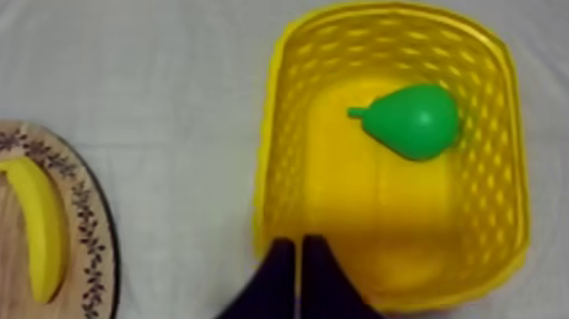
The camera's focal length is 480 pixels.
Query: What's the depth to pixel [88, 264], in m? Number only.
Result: 0.384
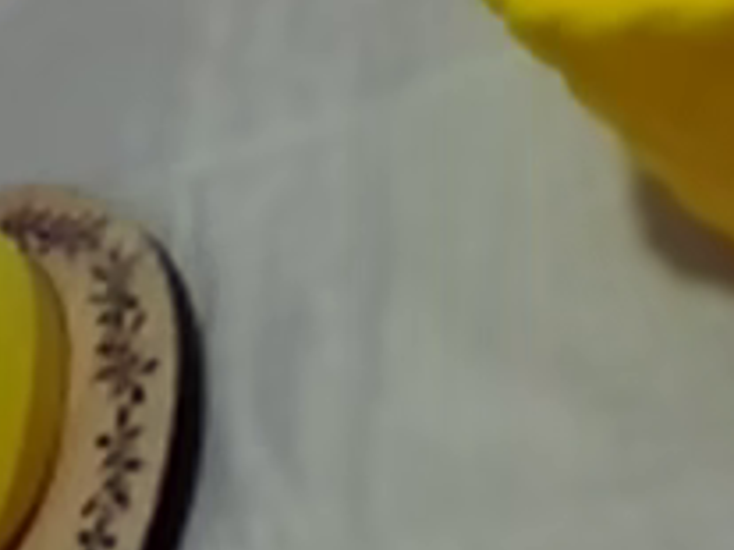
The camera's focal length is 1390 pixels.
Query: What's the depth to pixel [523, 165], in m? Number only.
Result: 0.402
